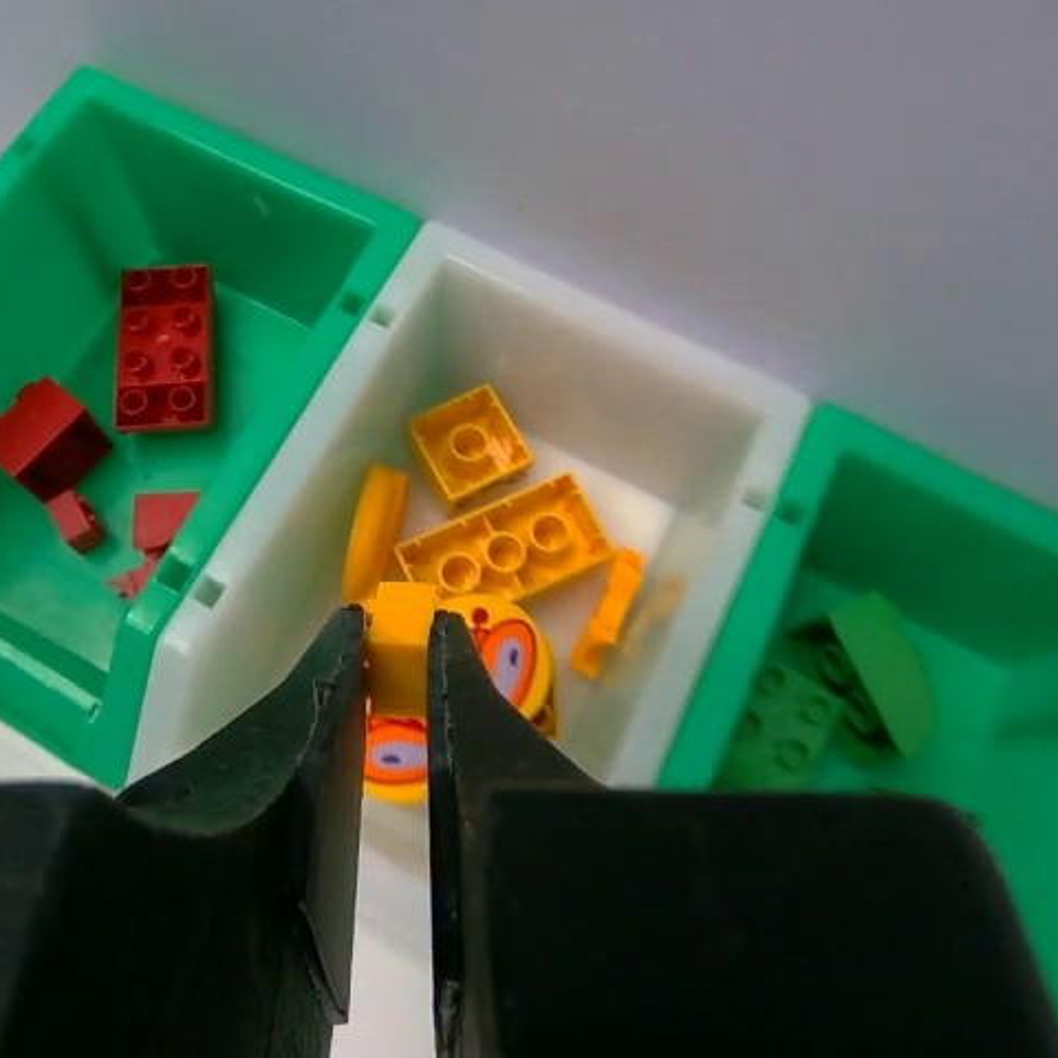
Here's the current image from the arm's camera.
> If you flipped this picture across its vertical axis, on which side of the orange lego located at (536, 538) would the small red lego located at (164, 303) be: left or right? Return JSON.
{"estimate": "right"}
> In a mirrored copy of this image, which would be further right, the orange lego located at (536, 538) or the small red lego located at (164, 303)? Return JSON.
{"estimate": "the small red lego"}
